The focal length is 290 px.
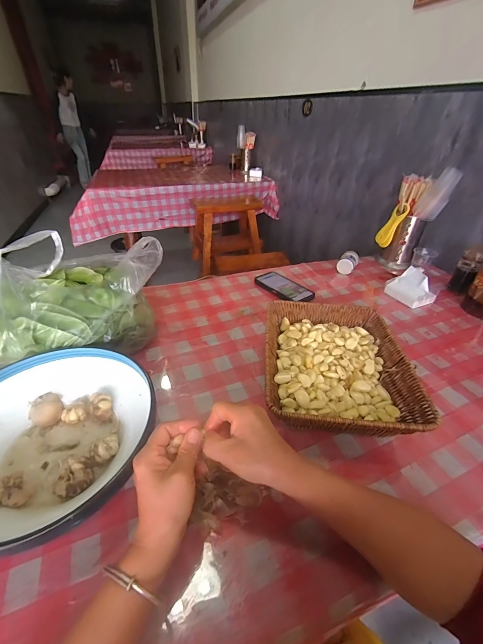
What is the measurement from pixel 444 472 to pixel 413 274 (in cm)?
52.5

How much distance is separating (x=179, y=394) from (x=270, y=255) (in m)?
1.385

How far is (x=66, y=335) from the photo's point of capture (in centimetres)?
46.0

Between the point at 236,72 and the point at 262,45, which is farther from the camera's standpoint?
the point at 236,72

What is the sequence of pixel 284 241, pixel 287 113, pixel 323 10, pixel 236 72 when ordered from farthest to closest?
1. pixel 236 72
2. pixel 284 241
3. pixel 287 113
4. pixel 323 10

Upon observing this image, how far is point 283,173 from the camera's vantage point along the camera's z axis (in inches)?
70.23

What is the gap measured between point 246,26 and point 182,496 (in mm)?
2666

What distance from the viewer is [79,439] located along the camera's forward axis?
1.336ft

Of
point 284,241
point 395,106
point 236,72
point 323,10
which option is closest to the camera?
point 395,106

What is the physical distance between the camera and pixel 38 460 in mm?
378

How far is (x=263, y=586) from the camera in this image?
11.86 inches

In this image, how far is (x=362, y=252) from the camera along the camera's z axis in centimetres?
126.4

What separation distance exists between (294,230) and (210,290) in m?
1.238

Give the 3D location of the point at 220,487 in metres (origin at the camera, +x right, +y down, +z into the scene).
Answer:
(-0.027, 0.207, 0.358)

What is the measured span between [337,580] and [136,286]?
1.654 ft

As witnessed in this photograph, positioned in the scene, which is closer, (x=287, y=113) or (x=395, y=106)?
(x=395, y=106)

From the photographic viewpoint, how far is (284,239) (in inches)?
77.52

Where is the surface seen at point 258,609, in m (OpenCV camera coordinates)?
(0.017, 0.291, 0.290)

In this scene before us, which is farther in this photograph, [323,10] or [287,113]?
[287,113]

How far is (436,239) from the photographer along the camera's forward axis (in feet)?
2.946

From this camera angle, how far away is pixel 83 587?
0.293 meters

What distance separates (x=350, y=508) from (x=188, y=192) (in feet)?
6.226

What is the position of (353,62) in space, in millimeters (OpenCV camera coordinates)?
(438, -1017, 1121)
